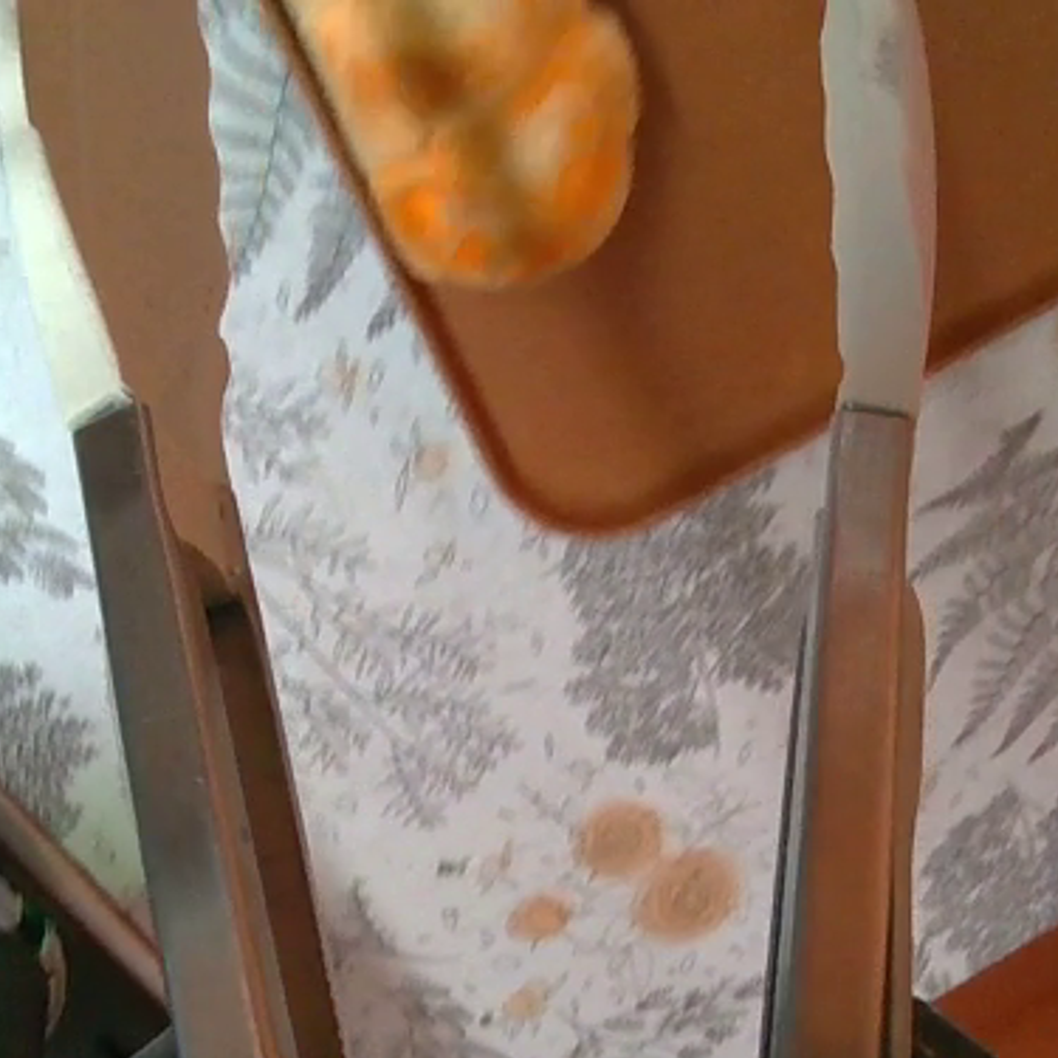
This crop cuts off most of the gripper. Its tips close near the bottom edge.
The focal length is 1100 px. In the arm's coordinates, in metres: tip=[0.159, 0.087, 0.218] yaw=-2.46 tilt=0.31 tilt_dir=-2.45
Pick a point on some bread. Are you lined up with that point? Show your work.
Bread: pixel (483, 131)
Going straight down, the gripper lands at: (284, 457)
Gap right in the picture ≈ 0.042 m
Gap up in the picture ≈ 0.073 m
Picture right, in the arm's axes = (cos(yaw), sin(yaw)) = (cos(-2.46), sin(-2.46)) = (-0.777, -0.630)
Picture up, in the arm's axes = (-sin(yaw), cos(yaw)) = (0.630, -0.777)
Move = gap right · picture right + gap up · picture up = 0.042 · (-0.777, -0.630) + 0.073 · (0.630, -0.777) = (0.013, -0.083) m
Target = tip + move = (0.159, 0.087) + (0.013, -0.083) = (0.172, 0.004) m
Length of the move = √(0.013² + (-0.083)²) = 0.084 m
Lined up (within 0.02 m)? 0.084 ≥ 0.02, so no
